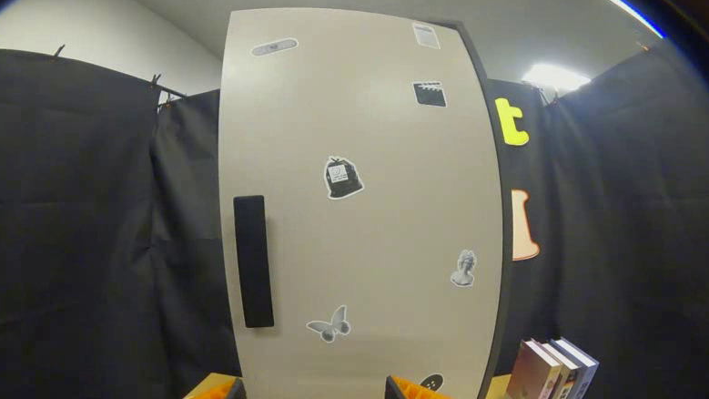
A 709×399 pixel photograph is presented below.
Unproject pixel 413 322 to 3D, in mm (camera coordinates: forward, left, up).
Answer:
(309, -71, -157)

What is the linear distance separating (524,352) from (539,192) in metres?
0.768

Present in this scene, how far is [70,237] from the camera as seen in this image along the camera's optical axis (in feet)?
1.986

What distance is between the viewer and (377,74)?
0.334 meters

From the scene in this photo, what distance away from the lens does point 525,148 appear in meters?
1.116

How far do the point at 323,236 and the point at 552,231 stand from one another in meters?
1.080

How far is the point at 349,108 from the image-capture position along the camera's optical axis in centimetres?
32.0

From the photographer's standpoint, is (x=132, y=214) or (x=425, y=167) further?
(x=132, y=214)

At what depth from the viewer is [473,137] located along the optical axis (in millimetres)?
357

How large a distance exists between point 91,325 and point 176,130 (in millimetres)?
944

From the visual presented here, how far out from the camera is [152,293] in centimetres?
83.2

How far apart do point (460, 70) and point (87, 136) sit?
3.741 feet

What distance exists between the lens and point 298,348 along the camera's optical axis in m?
0.275

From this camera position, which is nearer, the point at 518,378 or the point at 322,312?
the point at 322,312

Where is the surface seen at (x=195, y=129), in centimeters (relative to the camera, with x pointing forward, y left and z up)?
(108.6, 63.5, 36.3)

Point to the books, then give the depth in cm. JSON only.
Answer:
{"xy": [553, 378], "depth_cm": 38.8}

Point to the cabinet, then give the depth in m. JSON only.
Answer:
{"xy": [367, 237], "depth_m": 0.308}

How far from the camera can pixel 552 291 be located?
922 millimetres

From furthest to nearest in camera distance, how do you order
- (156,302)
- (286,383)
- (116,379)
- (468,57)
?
(156,302) → (116,379) → (468,57) → (286,383)
